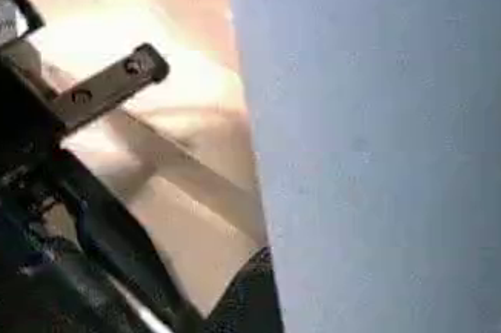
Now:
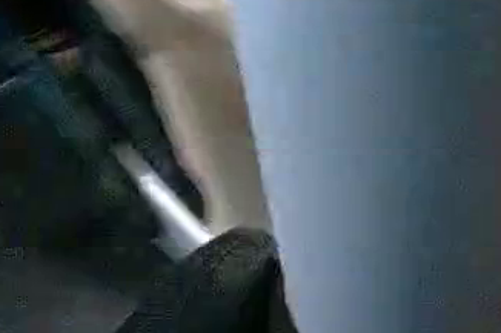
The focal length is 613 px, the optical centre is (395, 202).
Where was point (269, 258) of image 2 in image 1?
on the gripper
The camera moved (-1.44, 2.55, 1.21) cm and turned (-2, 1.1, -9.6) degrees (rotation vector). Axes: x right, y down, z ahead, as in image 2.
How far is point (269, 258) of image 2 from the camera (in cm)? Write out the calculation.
Same point in image 1: it moves with the camera, so can't triangulate
Depth: about 9.3 cm
